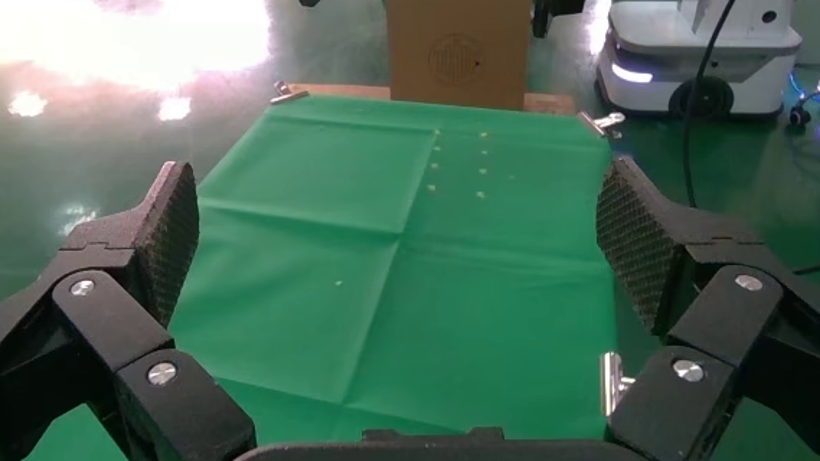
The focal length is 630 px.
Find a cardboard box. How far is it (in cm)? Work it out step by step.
Location: (458, 2)
Edge pixels: (387, 25), (530, 36)
Size in pixels = sqrt((530 - 387)**2 + (36 - 25)**2) = 143 px
Real size ~ 36.0 cm
Depth = focal length * real size / size in pixels = 630 * 36.0 / 143 = 158.6 cm
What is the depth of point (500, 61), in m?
1.626
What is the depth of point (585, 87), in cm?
241.5
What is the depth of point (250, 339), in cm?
68.6
